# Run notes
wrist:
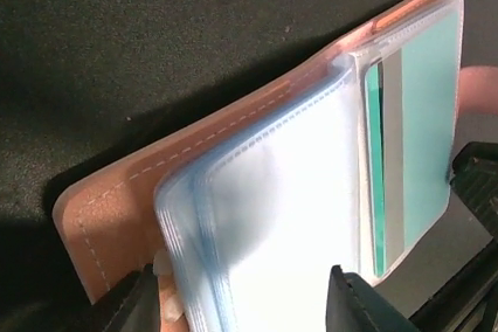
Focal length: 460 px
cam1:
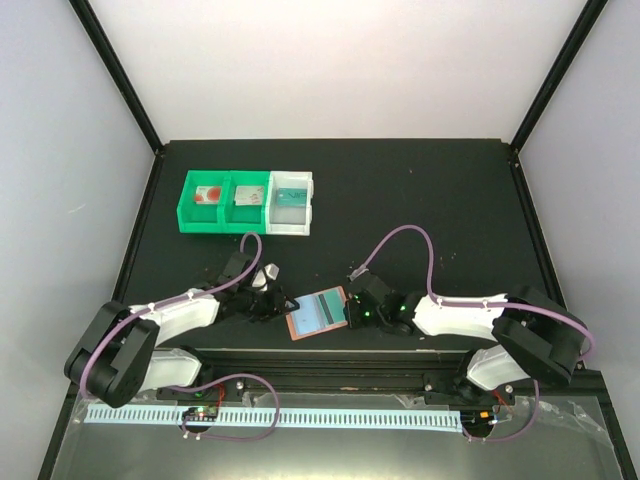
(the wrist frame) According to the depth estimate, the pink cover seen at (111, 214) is 3.2 in from the camera.
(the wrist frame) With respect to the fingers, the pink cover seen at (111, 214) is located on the left.
